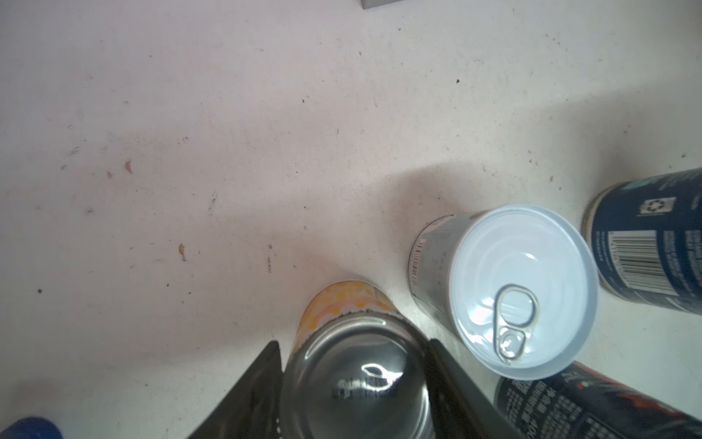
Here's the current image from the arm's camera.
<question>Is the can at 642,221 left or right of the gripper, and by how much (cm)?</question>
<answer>right by 18.0</answer>
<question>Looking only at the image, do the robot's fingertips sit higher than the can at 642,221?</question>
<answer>no</answer>
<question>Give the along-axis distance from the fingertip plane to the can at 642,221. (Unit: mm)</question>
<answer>70</answer>
